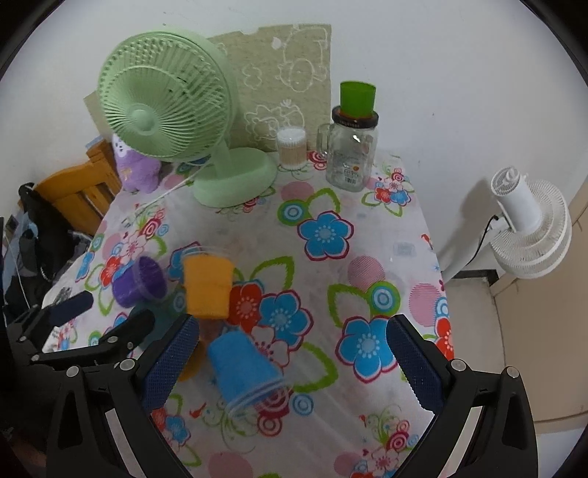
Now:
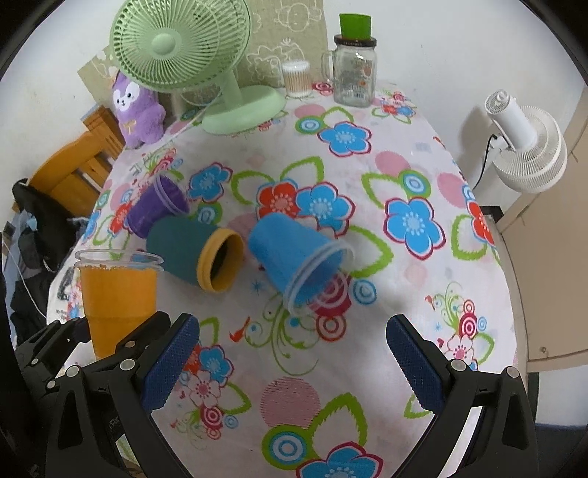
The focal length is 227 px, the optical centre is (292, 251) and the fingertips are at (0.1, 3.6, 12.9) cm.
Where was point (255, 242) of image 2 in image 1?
[212, 355]
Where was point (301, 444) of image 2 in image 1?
out of view
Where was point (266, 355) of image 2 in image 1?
[216, 433]
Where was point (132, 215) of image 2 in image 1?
[116, 289]
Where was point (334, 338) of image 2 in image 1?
[270, 434]
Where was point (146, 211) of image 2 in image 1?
[126, 291]
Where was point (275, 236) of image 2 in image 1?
[224, 360]
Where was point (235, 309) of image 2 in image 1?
[195, 393]
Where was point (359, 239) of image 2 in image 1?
[309, 357]
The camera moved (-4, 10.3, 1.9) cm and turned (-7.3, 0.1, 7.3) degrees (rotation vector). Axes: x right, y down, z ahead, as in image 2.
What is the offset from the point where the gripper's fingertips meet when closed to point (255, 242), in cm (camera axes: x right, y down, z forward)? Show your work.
In image 1: (212, 355)
Lens distortion: too large to triangulate
Estimated depth ~ 20.8 cm
Right of the camera = (x - centre x) * depth / focal length = (255 - 292) * 20.8 / 227 = -3.4 cm
Down from the camera = (y - centre y) * depth / focal length = (242 - 251) * 20.8 / 227 = -0.8 cm
From the fingertips = (right, down, depth) - fingertips = (-3.4, -0.8, 20.8) - (0.1, 3.6, 12.9) = (-3.5, -4.4, 7.9) cm
Would closing now pinch that exact spot? no
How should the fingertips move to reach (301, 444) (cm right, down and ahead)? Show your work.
In image 1: out of view, so can't triangulate
Estimated depth ~ 16.1 cm
Right of the camera ~ 0.9 cm
Down from the camera ~ 18.8 cm
From the fingertips = (right, down, depth) - fingertips = (0.9, 18.8, 16.1) - (0.1, 3.6, 12.9) = (0.8, 15.2, 3.2) cm
Would closing now pinch that exact spot? no
